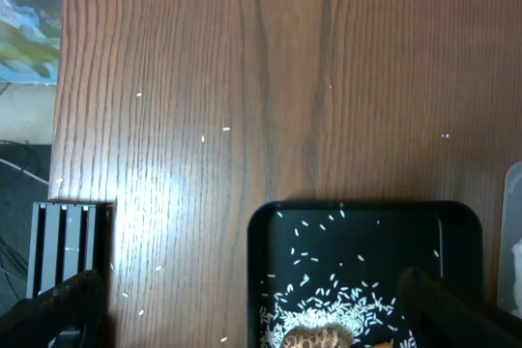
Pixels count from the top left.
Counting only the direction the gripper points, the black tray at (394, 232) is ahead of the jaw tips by 6.4 inches.
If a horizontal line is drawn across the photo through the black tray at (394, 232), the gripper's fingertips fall below it.
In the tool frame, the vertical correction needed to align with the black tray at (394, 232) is 4.0 inches down.
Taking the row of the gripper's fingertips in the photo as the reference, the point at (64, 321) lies below it.
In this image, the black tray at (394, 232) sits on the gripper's right.
